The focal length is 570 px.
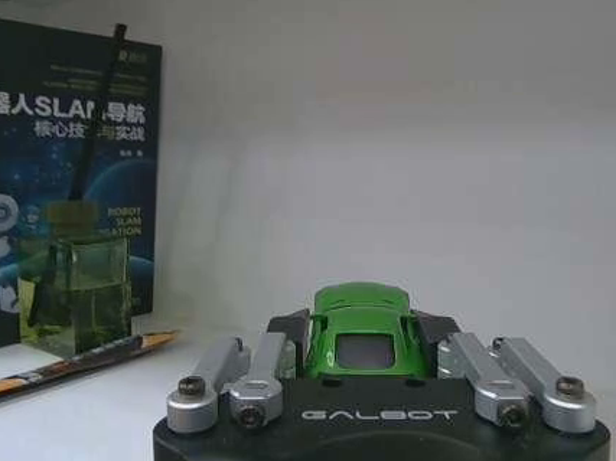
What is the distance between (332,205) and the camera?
0.433 metres

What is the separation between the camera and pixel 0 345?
45.8cm

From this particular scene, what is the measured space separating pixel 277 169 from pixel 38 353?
23.1 centimetres

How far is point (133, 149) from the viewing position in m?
0.520

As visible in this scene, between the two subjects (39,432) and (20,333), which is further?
(20,333)

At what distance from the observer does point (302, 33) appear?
43.4 centimetres

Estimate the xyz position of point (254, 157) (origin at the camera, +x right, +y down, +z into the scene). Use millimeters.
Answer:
(-44, -61, 473)

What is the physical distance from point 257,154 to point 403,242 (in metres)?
0.149

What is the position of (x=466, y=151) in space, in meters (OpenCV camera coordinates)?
(0.105, -0.052, 0.368)

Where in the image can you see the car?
(364, 329)

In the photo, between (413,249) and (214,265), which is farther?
(214,265)

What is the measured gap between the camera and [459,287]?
1.246 feet

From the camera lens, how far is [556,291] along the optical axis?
1.125 feet

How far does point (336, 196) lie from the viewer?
430mm

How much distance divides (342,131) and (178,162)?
0.180m

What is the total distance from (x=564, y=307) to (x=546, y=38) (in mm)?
166

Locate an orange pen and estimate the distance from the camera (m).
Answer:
(56, 370), 0.374 m

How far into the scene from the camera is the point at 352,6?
15.99 inches

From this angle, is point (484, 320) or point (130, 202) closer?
point (484, 320)

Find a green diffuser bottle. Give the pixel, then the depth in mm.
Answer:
[78,290], 412 mm
